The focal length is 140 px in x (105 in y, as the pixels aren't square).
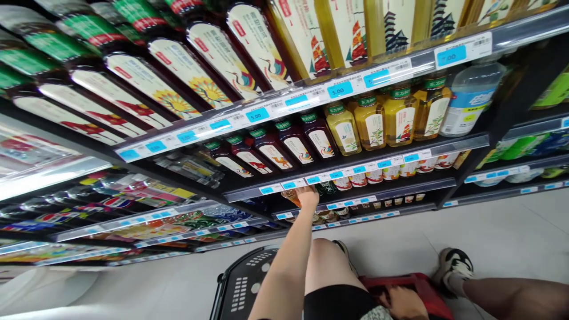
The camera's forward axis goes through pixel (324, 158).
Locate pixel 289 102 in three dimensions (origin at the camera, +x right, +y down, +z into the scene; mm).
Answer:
(-62, -132, 252)

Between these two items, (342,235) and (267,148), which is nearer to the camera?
(267,148)

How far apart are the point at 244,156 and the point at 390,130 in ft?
1.440

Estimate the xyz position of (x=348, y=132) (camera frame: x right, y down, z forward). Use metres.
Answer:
(0.069, -0.095, 0.398)

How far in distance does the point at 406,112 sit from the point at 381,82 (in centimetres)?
15.9

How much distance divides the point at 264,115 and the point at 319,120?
159mm

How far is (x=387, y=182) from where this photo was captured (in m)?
0.673

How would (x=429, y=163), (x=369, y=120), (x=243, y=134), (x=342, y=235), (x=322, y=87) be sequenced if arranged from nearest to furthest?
(x=322, y=87), (x=369, y=120), (x=243, y=134), (x=429, y=163), (x=342, y=235)

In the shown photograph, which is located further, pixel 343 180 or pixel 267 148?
pixel 343 180

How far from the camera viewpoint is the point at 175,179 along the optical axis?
0.423m

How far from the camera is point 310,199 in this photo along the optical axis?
0.493m

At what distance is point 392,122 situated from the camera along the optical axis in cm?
37.8

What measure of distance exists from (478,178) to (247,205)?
1.003 m

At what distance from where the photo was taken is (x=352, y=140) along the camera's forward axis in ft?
1.387

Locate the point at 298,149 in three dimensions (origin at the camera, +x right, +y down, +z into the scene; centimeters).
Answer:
(-7.5, -3.4, 42.1)

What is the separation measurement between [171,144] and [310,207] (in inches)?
16.20

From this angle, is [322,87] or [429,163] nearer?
[322,87]

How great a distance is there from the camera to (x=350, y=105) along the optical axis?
438mm

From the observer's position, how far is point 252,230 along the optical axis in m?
1.017

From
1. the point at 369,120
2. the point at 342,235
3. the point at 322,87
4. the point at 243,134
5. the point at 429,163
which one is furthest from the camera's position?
the point at 342,235

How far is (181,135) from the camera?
286mm

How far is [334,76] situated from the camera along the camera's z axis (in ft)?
0.797

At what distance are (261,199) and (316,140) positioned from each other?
2.087 ft
